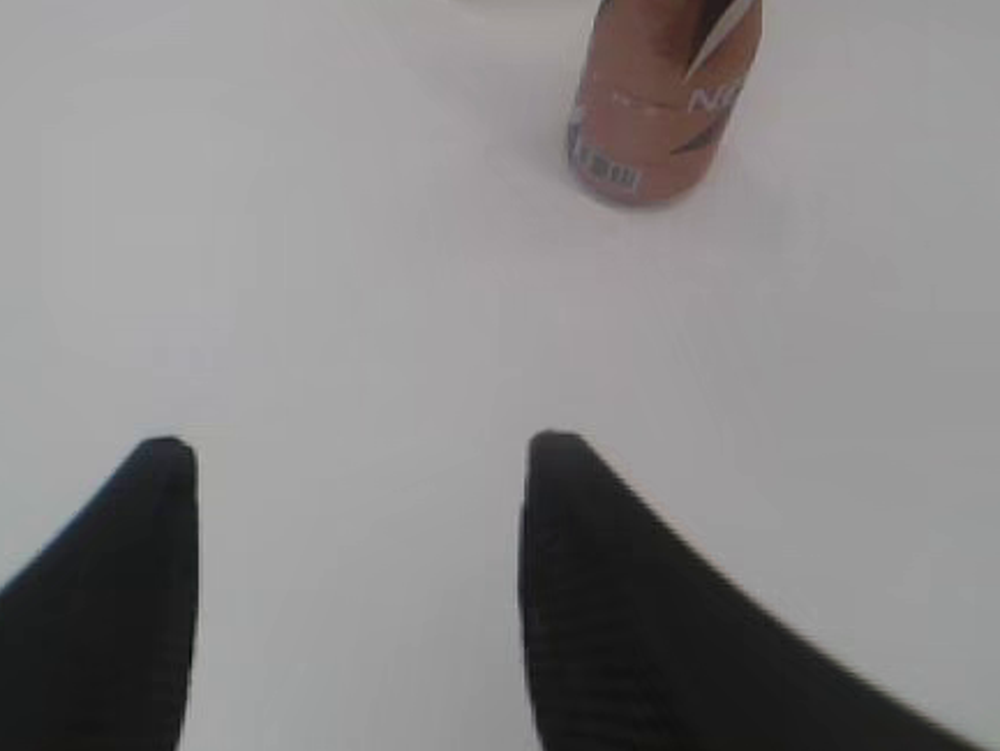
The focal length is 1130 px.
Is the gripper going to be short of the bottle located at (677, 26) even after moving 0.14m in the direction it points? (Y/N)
Y.
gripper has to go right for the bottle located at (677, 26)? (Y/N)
Y.
